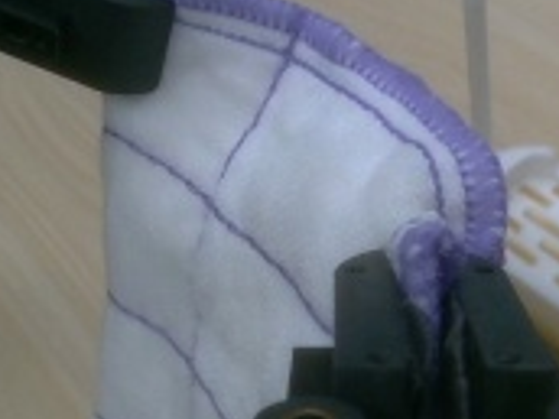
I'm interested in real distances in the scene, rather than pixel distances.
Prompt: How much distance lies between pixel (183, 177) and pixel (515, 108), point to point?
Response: Roughly 25.3 centimetres.

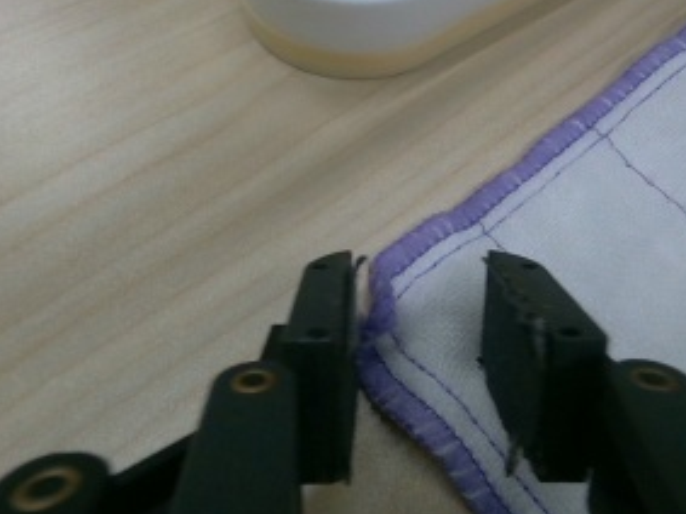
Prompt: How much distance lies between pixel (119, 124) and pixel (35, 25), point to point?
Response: Roughly 4.7 centimetres.

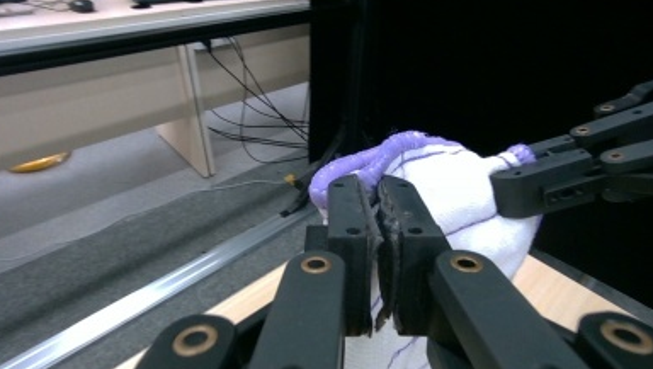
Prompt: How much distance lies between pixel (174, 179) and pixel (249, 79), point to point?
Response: Roughly 56.4 centimetres.

